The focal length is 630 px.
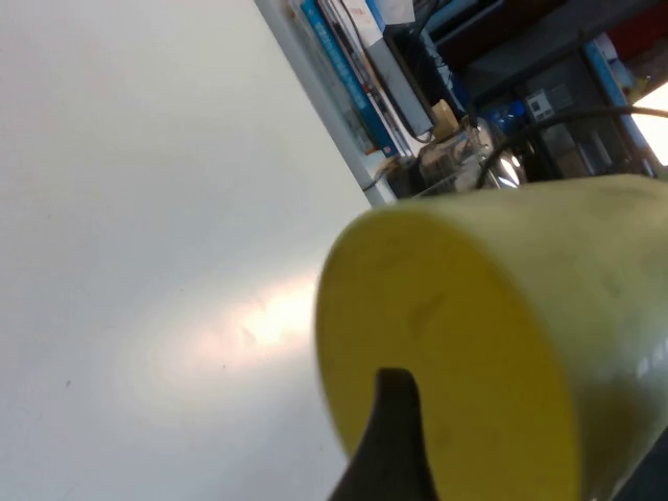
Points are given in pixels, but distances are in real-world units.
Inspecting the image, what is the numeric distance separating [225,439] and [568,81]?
2043 mm

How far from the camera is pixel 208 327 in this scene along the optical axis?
20.11 inches

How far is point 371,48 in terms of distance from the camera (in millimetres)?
988

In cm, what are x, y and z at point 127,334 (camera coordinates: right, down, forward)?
(-14.1, 5.3, 44.3)

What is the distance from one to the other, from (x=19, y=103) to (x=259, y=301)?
251mm

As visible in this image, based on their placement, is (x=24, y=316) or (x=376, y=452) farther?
(x=24, y=316)

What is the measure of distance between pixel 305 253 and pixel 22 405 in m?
0.374

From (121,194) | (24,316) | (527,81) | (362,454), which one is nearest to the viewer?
(362,454)

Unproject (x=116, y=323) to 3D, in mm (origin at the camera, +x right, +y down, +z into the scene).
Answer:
(-149, 45, 441)

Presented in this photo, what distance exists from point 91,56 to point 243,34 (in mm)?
322

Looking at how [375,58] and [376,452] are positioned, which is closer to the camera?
[376,452]

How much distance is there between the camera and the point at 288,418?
53.4cm

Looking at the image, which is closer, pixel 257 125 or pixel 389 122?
pixel 257 125

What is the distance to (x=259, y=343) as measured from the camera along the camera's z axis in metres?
0.551

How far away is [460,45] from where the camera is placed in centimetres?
225.6

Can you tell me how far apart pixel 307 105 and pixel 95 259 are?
0.514 metres

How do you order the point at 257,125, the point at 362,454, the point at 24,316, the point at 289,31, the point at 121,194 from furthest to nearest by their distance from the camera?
the point at 289,31, the point at 257,125, the point at 121,194, the point at 24,316, the point at 362,454

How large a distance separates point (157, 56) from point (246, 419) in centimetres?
38.2

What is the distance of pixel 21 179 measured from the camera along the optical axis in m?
0.437

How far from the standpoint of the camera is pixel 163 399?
440 mm

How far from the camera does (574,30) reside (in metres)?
2.135

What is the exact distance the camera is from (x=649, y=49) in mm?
2203

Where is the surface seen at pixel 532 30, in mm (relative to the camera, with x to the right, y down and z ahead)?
(697, -784, 2185)
